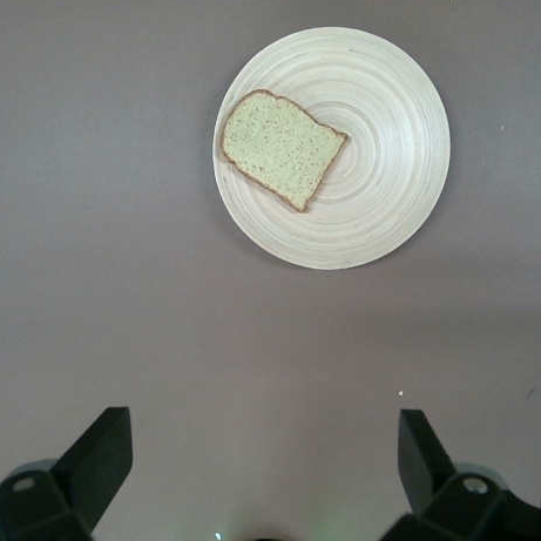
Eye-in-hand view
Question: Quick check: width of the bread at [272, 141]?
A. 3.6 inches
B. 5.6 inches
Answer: B

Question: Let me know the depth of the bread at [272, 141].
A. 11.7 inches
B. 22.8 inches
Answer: B

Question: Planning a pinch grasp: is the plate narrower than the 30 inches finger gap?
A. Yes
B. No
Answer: A

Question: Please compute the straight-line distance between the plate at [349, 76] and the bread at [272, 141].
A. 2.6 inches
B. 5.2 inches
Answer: B

